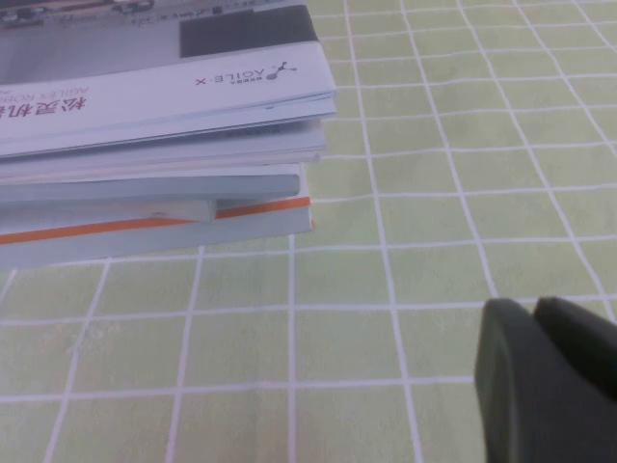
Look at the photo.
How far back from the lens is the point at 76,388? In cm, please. 25.0
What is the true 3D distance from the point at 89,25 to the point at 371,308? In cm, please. 25.2
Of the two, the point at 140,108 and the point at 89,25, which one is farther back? point at 89,25
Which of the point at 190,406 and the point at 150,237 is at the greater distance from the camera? point at 150,237
